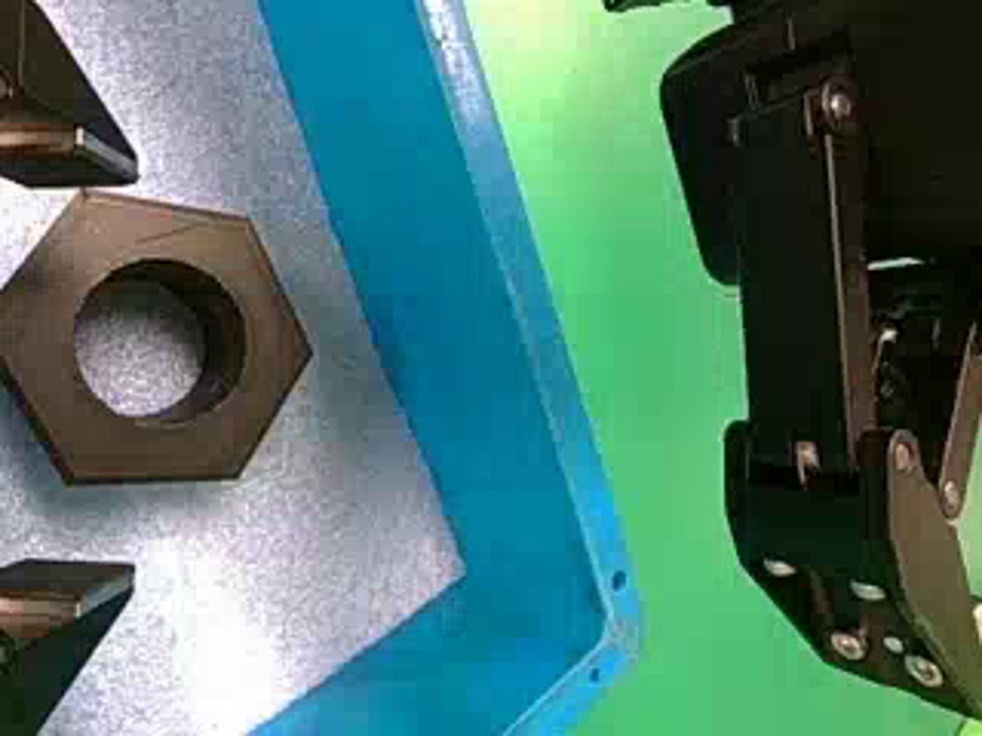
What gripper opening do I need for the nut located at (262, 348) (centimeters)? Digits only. 8.5
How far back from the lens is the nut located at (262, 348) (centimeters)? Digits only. 22.0
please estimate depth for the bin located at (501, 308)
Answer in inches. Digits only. 9.2
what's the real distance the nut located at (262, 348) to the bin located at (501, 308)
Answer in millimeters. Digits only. 83
